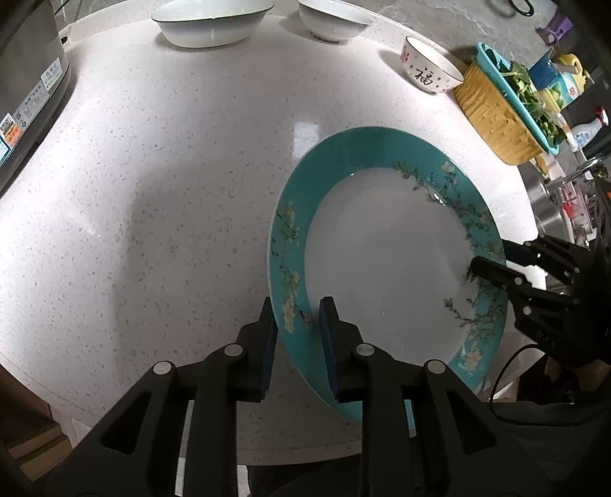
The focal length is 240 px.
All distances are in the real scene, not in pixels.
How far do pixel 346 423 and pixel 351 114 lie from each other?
26.7 cm

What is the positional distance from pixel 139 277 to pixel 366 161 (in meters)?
0.184

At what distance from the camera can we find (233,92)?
17.2 centimetres

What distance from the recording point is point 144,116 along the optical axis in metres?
0.154

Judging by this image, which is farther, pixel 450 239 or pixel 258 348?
pixel 450 239

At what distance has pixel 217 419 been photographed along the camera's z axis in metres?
0.046

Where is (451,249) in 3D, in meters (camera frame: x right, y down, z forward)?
(0.126, 0.001, 0.173)

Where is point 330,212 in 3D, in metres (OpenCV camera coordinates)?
(0.017, -0.023, 0.147)

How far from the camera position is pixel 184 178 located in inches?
6.26

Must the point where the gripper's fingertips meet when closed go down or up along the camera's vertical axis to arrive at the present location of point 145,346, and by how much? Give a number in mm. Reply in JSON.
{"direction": "down", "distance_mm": 35}

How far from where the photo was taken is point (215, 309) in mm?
148

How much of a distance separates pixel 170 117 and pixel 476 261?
0.295 meters

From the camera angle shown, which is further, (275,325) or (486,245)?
(486,245)

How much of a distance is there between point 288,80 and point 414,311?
23.2 centimetres

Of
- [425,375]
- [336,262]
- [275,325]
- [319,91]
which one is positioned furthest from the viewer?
[319,91]

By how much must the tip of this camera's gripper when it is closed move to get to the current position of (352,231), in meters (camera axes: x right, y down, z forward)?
(0.031, -0.045, 0.018)

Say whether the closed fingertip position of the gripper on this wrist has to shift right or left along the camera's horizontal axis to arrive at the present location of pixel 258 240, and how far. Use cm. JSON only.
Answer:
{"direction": "left", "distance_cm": 3.2}

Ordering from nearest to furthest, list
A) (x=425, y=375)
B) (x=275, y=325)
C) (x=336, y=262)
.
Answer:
(x=425, y=375) → (x=275, y=325) → (x=336, y=262)

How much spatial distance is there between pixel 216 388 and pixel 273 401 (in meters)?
0.101

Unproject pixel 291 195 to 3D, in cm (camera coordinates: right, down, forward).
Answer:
(-0.7, -2.8, 12.1)

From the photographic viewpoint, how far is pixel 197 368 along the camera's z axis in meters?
0.068

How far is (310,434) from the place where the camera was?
0.443ft

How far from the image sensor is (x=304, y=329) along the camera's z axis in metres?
0.110

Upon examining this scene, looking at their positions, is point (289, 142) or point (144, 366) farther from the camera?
point (289, 142)

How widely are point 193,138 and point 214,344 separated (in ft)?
0.523

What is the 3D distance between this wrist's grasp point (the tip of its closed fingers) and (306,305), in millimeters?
10

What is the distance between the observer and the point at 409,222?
16.6 cm
